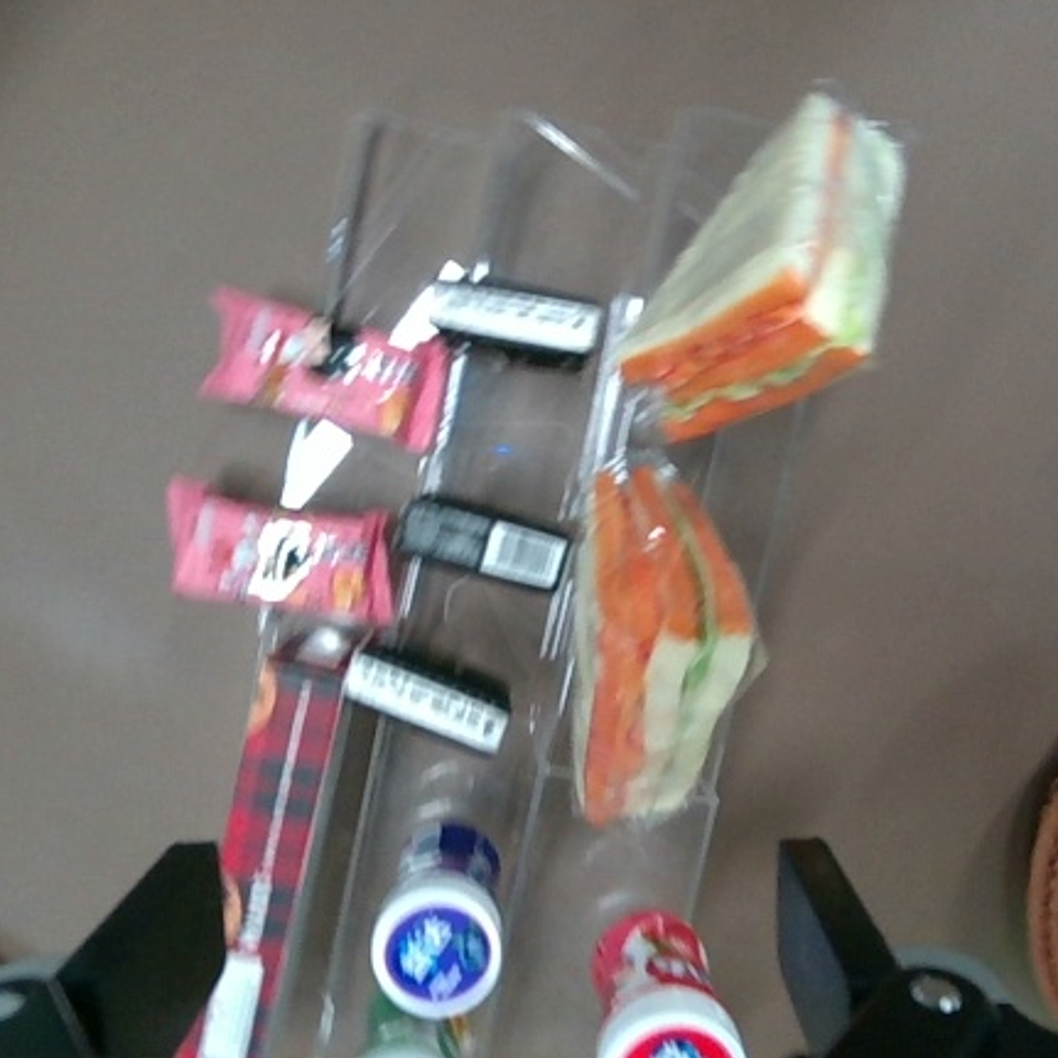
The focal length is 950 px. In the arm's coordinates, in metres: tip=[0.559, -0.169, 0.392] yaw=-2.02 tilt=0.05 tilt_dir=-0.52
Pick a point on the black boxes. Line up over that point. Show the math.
Black boxes: pixel (482, 551)
Spot straight below the gripper: (553, 562)
Gap right in the image ≈ -0.028 m
Gap up in the image ≈ 0.023 m
Image right, in the arm's axes = (cos(yaw), sin(yaw)) = (cos(-2.02), sin(-2.02)) = (-0.434, -0.901)
Image up, in the arm's axes = (-sin(yaw), cos(yaw)) = (0.901, -0.434)
Move = gap right * image right + gap up * image up = -0.028 * (-0.434, -0.901) + 0.023 * (0.901, -0.434) = (0.033, 0.015) m
New position = tip + move = (0.559, -0.169) + (0.033, 0.015) = (0.592, -0.154) m
Length of the move = sqrt(0.033^2 + 0.015^2) = 0.036 m
Lined up before the move (within 0.02 m)? 0.036 >= 0.02, so no
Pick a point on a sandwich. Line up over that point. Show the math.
Sandwich: pixel (767, 266)
Spot straight below the gripper: (553, 562)
Gap right in the image ≈ 0.076 m
Gap up in the image ≈ 0.122 m
Image right, in the arm's axes = (cos(yaw), sin(yaw)) = (cos(-2.02), sin(-2.02)) = (-0.434, -0.901)
Image up, in the arm's axes = (-sin(yaw), cos(yaw)) = (0.901, -0.434)
Move = gap right * image right + gap up * image up = 0.076 * (-0.434, -0.901) + 0.122 * (0.901, -0.434) = (0.077, -0.121) m
New position = tip + move = (0.559, -0.169) + (0.077, -0.121) = (0.636, -0.290) m
Length of the move = sqrt(0.077^2 + (-0.121)^2) = 0.143 m
Lined up before the move (within 0.02 m)? 0.143 >= 0.02, so no
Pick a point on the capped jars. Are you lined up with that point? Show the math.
Capped jars: pixel (438, 938)
Spot straight below the gripper: (553, 562)
Gap right in the image ≈ -0.049 m
Gap up in the image ≈ -0.138 m
Image right, in the arm's axes = (cos(yaw), sin(yaw)) = (cos(-2.02), sin(-2.02)) = (-0.434, -0.901)
Image up, in the arm's axes = (-sin(yaw), cos(yaw)) = (0.901, -0.434)
Move = gap right * image right + gap up * image up = -0.049 * (-0.434, -0.901) + (-0.138) * (0.901, -0.434) = (-0.103, 0.104) m
New position = tip + move = (0.559, -0.169) + (-0.103, 0.104) = (0.456, -0.065) m
Length of the move = sqrt((-0.103)^2 + 0.104^2) = 0.146 m
Lined up (within 0.02 m)? 0.146 >= 0.02, so no
